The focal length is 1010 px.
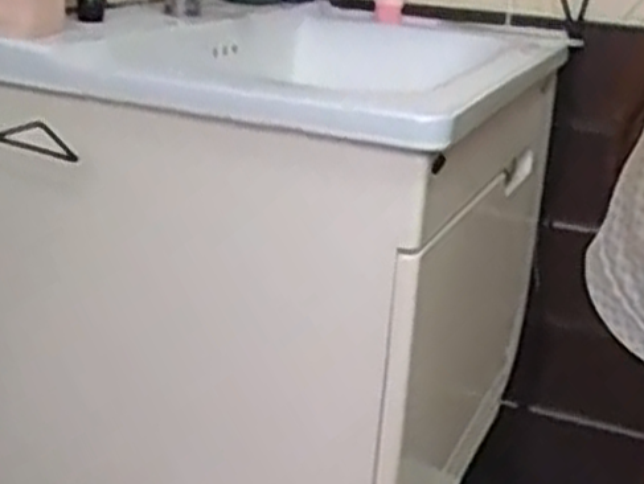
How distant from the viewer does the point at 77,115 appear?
0.920m

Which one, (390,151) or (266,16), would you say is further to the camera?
(266,16)

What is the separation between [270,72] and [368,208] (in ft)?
1.624

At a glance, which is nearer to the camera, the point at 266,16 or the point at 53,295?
the point at 53,295

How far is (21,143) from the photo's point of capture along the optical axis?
821 millimetres

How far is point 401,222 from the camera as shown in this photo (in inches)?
33.11

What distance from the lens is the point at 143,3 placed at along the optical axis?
3.764 feet

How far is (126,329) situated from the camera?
39.80 inches

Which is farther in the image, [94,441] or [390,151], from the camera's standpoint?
[94,441]

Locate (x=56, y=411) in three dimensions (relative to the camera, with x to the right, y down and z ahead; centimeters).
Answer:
(-26.8, 17.1, 101.2)

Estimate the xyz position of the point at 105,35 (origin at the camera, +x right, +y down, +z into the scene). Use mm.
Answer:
(-230, -220, 1051)

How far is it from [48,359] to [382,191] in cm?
38.9

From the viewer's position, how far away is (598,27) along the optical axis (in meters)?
1.351

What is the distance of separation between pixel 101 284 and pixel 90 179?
0.376 ft

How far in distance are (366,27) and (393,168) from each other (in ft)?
2.112

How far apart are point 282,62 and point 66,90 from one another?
41.2 cm

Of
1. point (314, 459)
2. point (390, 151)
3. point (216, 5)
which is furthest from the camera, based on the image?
point (216, 5)

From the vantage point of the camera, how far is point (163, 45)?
108.9 centimetres

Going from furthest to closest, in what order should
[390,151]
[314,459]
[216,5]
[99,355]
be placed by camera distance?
1. [216,5]
2. [99,355]
3. [314,459]
4. [390,151]

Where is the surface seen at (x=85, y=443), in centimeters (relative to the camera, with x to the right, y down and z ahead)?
(-24.3, 20.7, 103.7)

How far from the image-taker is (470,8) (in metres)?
1.435

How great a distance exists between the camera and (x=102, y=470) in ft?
3.434

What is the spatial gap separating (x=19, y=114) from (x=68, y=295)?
0.178 m
